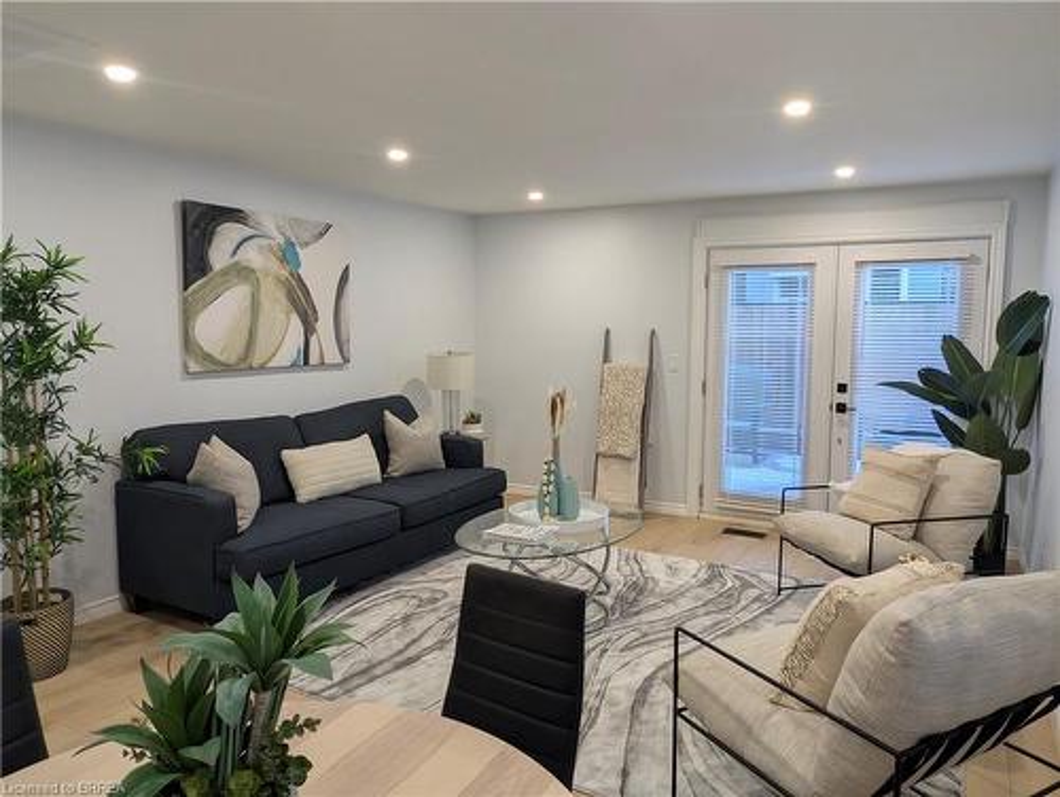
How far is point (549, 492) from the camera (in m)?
3.854
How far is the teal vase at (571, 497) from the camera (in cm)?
383.6
